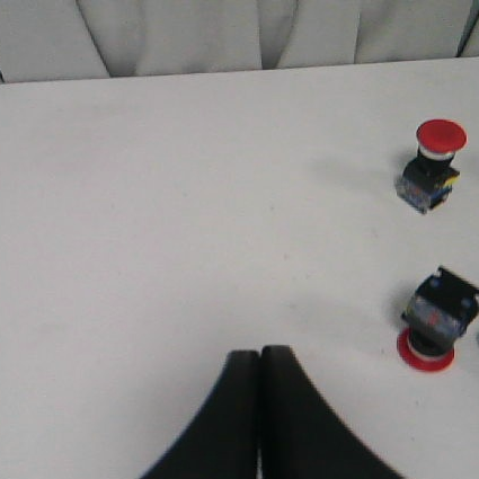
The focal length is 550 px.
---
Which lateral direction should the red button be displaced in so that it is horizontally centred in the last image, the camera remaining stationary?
left
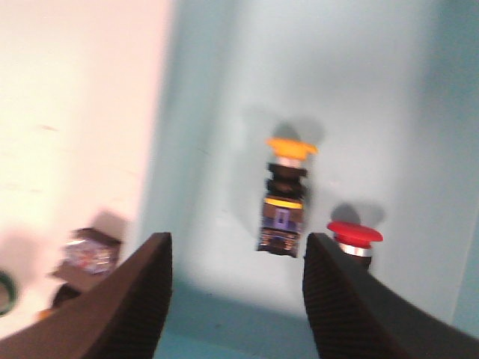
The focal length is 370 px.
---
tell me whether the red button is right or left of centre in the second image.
right
